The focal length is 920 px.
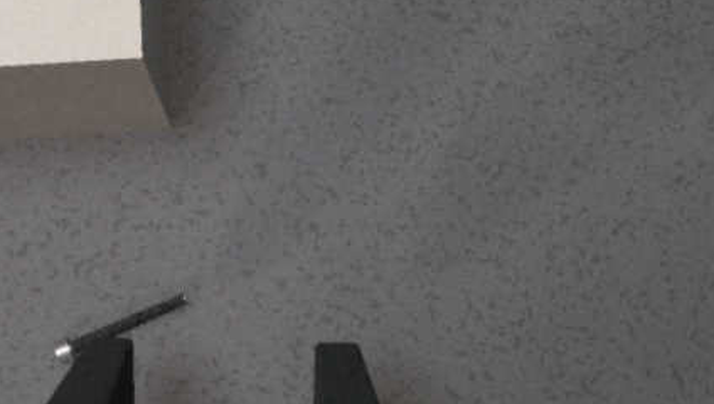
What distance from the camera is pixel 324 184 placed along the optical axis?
18.6cm

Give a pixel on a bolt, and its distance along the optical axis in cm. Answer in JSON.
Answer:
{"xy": [117, 329], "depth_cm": 17.4}

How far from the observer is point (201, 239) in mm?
181

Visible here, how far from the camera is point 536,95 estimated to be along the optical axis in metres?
0.19

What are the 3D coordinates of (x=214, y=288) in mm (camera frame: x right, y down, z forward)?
(-28, 17, 180)

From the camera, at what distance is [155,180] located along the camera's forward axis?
7.19 inches

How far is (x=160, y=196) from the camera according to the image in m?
0.18

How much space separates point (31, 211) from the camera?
7.05 inches

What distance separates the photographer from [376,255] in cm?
18.4

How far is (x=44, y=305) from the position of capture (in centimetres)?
17.6
